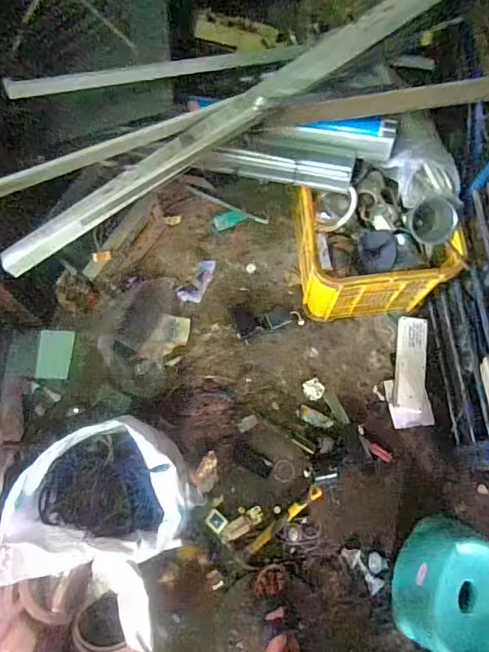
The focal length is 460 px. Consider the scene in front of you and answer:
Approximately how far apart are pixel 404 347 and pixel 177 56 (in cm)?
96.9

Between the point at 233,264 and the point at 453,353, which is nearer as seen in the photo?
the point at 453,353

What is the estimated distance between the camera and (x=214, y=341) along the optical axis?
1336 millimetres

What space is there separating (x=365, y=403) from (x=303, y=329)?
267 millimetres

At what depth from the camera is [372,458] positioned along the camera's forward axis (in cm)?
121.1

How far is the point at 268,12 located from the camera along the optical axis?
3.865 ft

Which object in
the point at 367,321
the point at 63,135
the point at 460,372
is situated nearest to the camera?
the point at 63,135

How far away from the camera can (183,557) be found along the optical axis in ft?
3.677

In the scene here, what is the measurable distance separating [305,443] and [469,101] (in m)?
0.899

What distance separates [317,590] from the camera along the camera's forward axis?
1153 mm

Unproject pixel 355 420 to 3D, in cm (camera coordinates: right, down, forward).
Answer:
(30.8, 26.3, 127.1)

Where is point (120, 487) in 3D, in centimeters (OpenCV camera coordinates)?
(-24.7, 32.1, 91.4)

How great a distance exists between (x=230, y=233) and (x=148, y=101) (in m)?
0.463

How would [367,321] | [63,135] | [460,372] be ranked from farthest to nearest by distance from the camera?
[367,321], [460,372], [63,135]

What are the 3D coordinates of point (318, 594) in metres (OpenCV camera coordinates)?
(0.184, 0.672, 1.151)

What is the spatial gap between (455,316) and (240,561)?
0.833 m

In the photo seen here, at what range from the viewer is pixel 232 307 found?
4.447 feet

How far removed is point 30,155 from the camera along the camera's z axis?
1.058 metres

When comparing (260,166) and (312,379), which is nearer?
(260,166)

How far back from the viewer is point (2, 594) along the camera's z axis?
3.374 ft

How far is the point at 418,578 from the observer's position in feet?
3.507

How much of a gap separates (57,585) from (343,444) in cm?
75.3

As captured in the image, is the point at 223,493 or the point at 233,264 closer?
the point at 223,493
